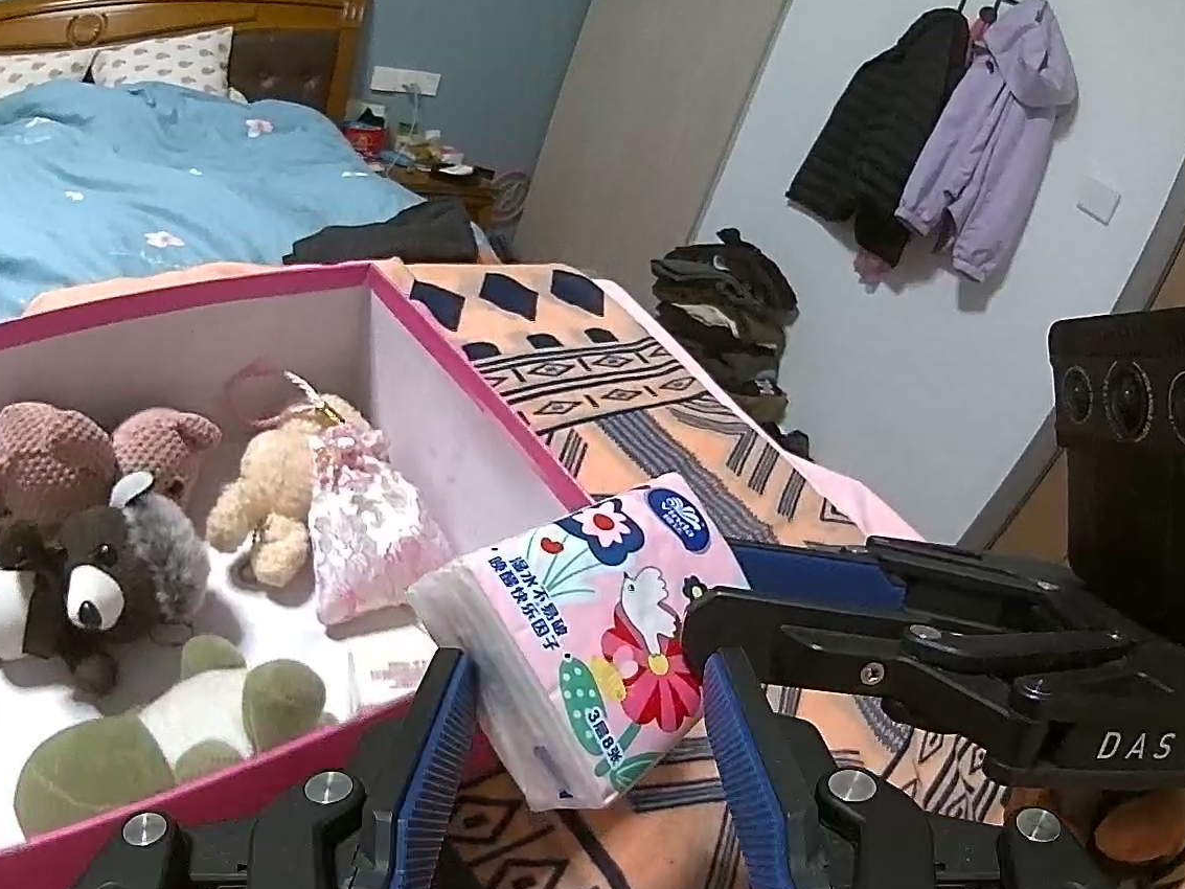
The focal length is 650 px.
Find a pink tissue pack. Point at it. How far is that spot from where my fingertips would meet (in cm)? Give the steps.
Where the fingertips would meet: pixel (593, 669), depth ≈ 13.1 cm
Pink tissue pack: pixel (591, 599), depth ≈ 12.2 cm
Ahead = object depth − fingertip depth = 12.2 − 13.1 = -0.9 cm
Right of the fingertips ≈ 0.0 cm
Down from the fingertips ≈ -1.6 cm
Straight-line distance = √(ahead² + right² + down²) = √((-0.9)² + 0.0² + (-1.6)²) = 1.8 cm
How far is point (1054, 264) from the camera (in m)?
1.09
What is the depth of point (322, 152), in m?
1.19
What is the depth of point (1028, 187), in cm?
105.5
